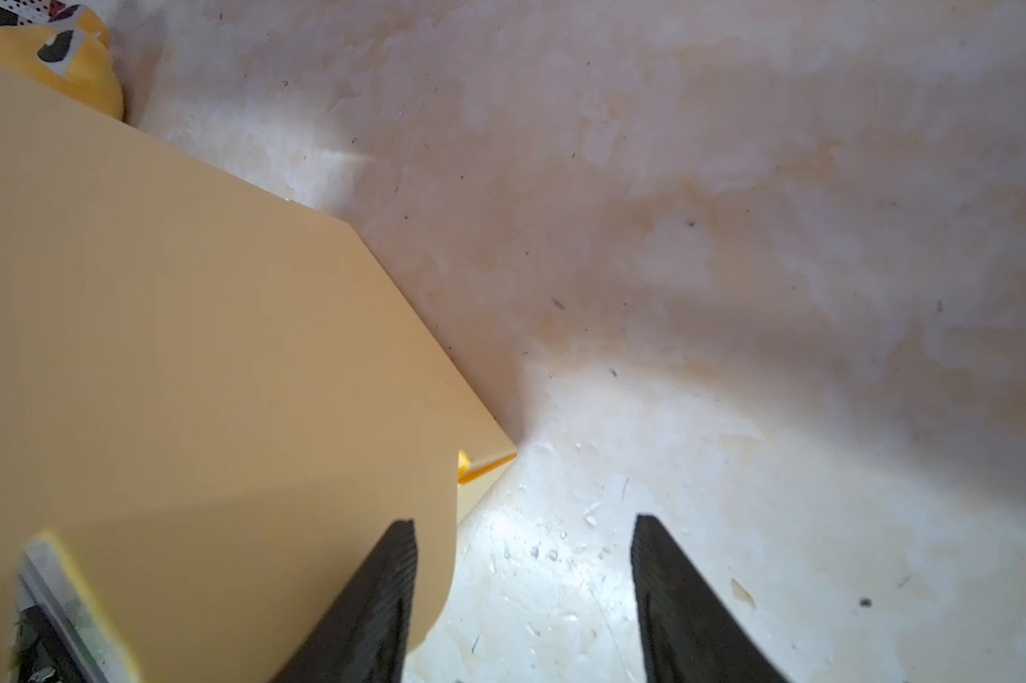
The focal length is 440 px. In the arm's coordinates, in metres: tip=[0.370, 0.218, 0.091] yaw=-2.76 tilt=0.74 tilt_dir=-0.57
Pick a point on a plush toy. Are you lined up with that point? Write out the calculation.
Plush toy: pixel (58, 52)
Spot straight below the gripper: (613, 464)
Error right in the image ~ -0.374 m
Error up in the image ~ 0.238 m
Image right, in the arm's axes = (cos(yaw), sin(yaw)) = (cos(-2.76), sin(-2.76)) = (-0.928, -0.372)
Image up, in the arm's axes = (-sin(yaw), cos(yaw)) = (0.372, -0.928)
Move = error right * image right + error up * image up = -0.374 * (-0.928, -0.372) + 0.238 * (0.372, -0.928) = (0.436, -0.082) m
Goal = tip + move = (0.370, 0.218) + (0.436, -0.082) = (0.806, 0.136) m
Distance to move = sqrt(0.436**2 + (-0.082)**2) = 0.444 m
Lined up (within 0.02 m)? 0.444 >= 0.02, so no
